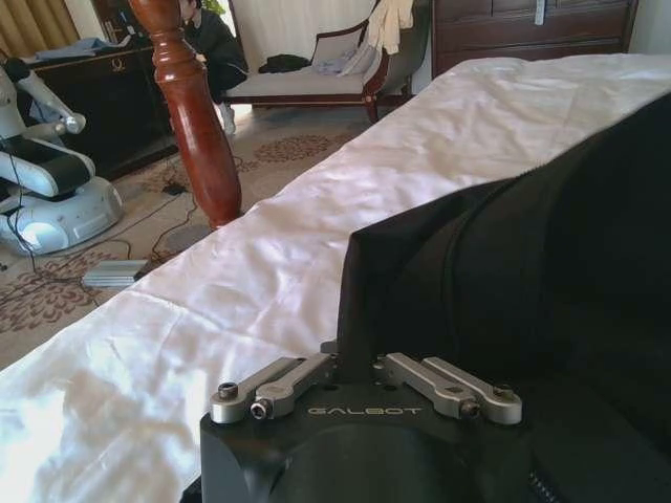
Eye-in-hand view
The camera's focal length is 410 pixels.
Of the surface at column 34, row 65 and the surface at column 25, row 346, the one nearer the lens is the surface at column 25, row 346.
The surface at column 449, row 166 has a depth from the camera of 0.69 m.
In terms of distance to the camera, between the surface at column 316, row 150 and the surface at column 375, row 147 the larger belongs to the surface at column 316, row 150.
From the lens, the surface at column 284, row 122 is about 3.75 m away.
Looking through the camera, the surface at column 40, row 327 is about 1.57 m away.
